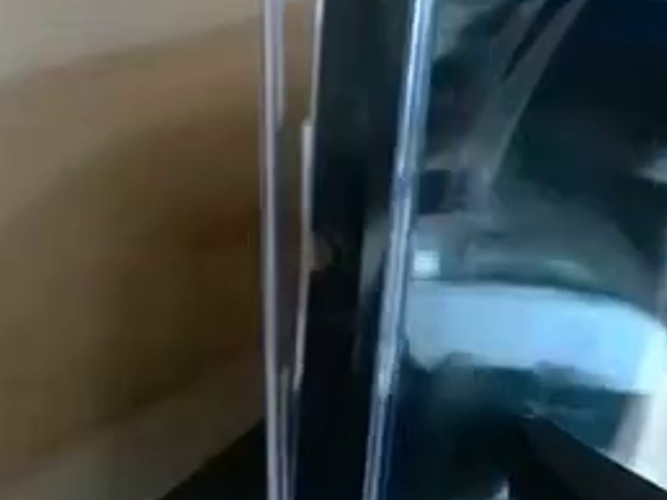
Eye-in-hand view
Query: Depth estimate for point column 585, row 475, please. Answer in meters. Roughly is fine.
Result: About 0.09 meters.
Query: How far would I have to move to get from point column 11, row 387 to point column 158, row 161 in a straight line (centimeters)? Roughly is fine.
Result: 3 centimeters or so.
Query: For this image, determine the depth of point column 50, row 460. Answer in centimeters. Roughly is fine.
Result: Roughly 12 centimeters.
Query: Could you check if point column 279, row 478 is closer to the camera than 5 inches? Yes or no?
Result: yes
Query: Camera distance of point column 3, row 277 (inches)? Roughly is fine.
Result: It's 4 inches away.
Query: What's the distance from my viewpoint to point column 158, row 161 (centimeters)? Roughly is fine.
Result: About 11 centimeters from the camera.
